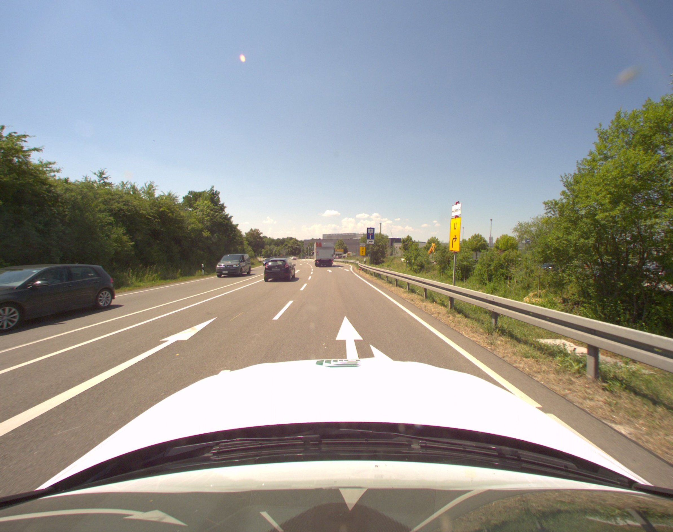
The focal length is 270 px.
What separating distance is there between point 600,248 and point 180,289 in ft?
70.7

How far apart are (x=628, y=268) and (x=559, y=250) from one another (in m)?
3.26

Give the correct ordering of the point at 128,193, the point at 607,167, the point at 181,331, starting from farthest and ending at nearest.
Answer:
the point at 128,193 > the point at 607,167 > the point at 181,331

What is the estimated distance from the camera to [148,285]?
618 inches

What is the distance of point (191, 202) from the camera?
3455cm

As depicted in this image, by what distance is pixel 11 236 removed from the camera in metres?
11.7

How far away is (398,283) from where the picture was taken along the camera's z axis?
1400 centimetres

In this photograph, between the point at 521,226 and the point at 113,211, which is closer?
the point at 113,211

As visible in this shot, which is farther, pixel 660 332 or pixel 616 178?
pixel 660 332

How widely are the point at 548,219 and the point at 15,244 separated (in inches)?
1007

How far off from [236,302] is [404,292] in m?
6.47

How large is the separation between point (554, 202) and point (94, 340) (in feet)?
62.2

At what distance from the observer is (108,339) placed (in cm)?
537

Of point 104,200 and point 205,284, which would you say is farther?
point 104,200

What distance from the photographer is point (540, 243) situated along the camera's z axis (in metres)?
16.8

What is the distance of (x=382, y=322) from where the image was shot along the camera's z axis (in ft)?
20.5

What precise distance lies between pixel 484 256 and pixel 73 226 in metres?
31.3

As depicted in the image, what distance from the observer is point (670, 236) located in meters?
10.2

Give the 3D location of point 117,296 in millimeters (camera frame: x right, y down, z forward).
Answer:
(-7424, 1018, 9220)

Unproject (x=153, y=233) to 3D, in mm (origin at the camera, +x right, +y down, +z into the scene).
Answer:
(-16408, -2935, 24188)

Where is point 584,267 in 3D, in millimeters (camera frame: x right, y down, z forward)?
(14773, 83, 16446)

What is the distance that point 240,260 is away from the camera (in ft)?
77.1

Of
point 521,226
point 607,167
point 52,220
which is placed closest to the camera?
point 607,167
